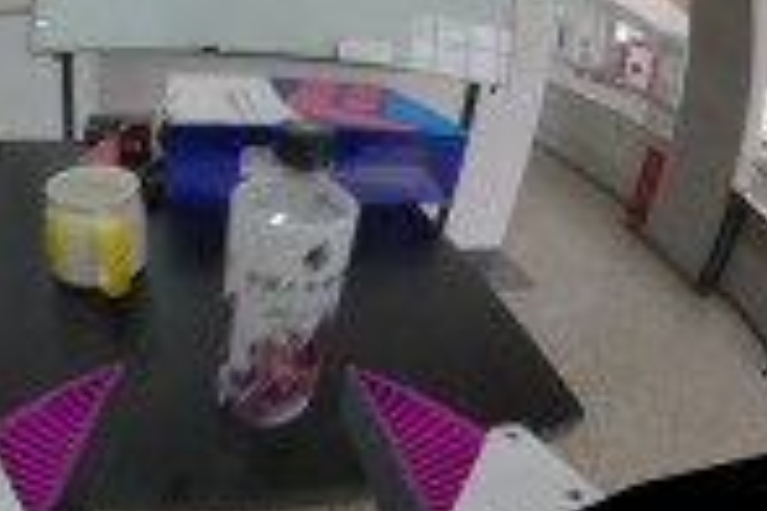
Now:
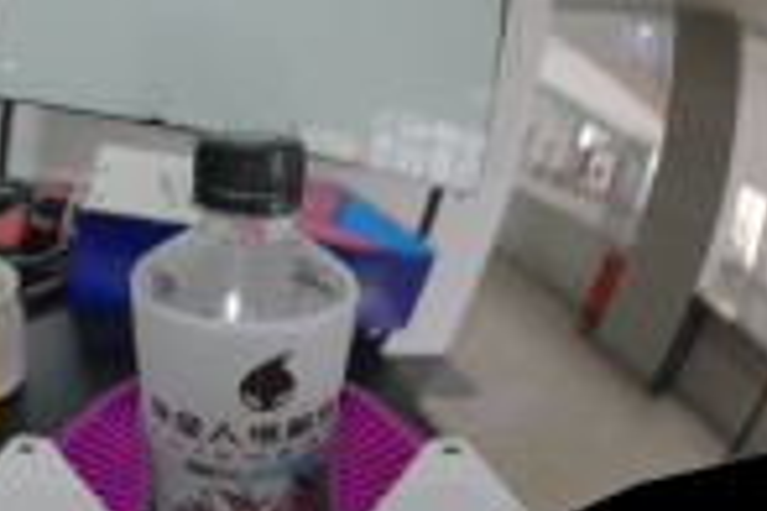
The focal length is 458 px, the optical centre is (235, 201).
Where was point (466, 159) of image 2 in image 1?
[502, 57]
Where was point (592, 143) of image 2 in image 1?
[628, 39]
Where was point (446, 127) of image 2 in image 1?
[481, 29]
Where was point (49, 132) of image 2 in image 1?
[106, 74]
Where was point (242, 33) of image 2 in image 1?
out of view
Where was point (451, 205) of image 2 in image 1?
[487, 100]
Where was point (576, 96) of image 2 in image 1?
out of view
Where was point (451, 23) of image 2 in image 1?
out of view
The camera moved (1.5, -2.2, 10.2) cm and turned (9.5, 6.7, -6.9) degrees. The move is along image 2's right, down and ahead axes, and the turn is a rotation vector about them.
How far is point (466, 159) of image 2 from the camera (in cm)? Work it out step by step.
Same point in image 1: (502, 57)
Lens distortion: too large to triangulate
Depth by eye: about 105.2 cm
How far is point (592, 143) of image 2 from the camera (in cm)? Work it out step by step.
Same point in image 1: (628, 39)
Lens distortion: too large to triangulate
Depth by eye: about 322.5 cm
